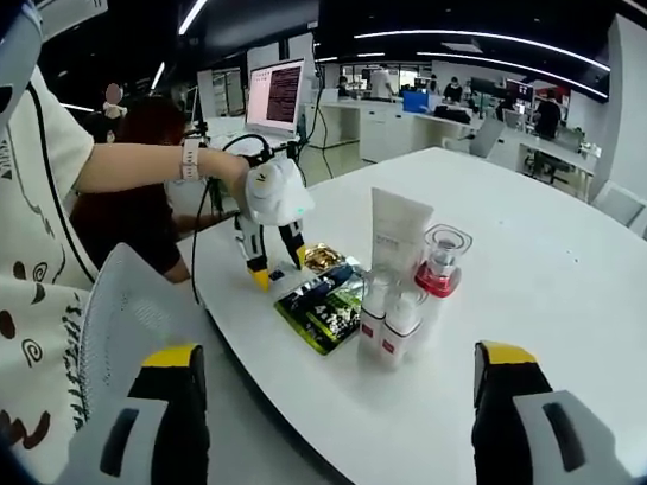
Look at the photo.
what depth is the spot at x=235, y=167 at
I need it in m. That's 0.288 m.
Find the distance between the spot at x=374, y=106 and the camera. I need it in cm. It's 271.1 cm away.
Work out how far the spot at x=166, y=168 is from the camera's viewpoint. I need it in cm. The camera is 25.9 cm from the spot at x=166, y=168.
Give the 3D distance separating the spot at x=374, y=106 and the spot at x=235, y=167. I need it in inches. They're about 117.4 in apart.
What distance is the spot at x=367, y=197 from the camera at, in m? 0.629 m.
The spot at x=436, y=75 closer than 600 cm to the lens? yes
